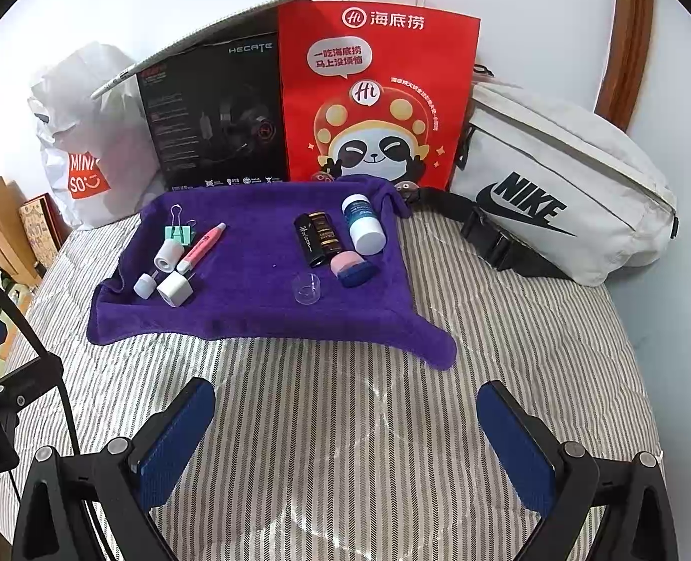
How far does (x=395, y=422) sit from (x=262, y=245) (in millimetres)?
248

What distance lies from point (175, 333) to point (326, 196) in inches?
9.80

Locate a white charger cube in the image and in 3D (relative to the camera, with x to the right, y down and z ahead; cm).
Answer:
(174,289), at (-17.7, 0.8, 28.4)

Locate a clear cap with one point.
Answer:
(307, 289)

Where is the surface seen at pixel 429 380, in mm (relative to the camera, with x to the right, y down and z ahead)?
(75, 88, 256)

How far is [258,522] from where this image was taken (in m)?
0.173

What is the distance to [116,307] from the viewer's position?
10.14 inches

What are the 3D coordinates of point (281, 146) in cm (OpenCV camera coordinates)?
(-8.8, -18.6, 39.1)

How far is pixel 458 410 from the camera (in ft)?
0.776

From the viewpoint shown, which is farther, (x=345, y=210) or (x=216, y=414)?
(x=345, y=210)

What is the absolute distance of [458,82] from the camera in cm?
29.7

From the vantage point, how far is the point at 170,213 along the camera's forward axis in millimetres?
385

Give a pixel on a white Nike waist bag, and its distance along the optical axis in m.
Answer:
[560, 188], 0.289 m

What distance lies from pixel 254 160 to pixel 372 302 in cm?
27.0

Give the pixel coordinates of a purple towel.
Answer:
[251, 303]

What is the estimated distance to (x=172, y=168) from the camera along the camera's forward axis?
0.402 meters

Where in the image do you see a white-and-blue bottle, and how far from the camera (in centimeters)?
(363, 224), 33.2 centimeters

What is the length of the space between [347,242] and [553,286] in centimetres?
27.2

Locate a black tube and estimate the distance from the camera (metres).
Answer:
(316, 239), 0.344 metres

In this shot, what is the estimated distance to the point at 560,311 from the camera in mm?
308

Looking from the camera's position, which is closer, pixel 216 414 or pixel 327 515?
pixel 327 515

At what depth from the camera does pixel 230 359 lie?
267 millimetres

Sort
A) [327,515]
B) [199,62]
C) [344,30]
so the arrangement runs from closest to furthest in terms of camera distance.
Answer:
1. [327,515]
2. [344,30]
3. [199,62]
